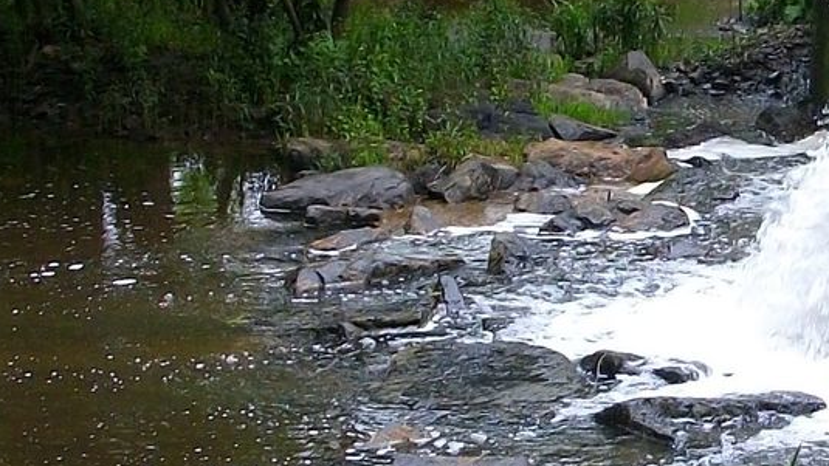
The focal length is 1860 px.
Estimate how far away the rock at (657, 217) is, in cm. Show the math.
Endpoints: (617, 217), (689, 217)
Physical size ≈ 36.4 cm
Size in the image = 689 - 617 = 72 px
Depth = focal length * physical size / size in the image = 1860 * 36.4 / 72 = 940.3 cm
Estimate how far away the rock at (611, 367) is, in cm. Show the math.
Endpoints: (577, 363), (645, 363)
Physical size ≈ 26.2 cm
Size in the image = 645 - 577 = 68 px
Depth = focal length * physical size / size in the image = 1860 * 26.2 / 68 = 716.6 cm
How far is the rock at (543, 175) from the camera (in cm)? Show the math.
Endpoints: (514, 184), (578, 180)
Physical size ≈ 35.2 cm
Size in the image = sqrt((578 - 514)^2 + (184 - 180)^2) = 64 px
Depth = focal length * physical size / size in the image = 1860 * 35.2 / 64 = 1023.0 cm
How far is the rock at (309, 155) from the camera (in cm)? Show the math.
Endpoints: (281, 157), (346, 151)
Physical size ≈ 37.3 cm
Size in the image = sqrt((346 - 281)^2 + (157 - 151)^2) = 65 px
Depth = focal length * physical size / size in the image = 1860 * 37.3 / 65 = 1067.4 cm
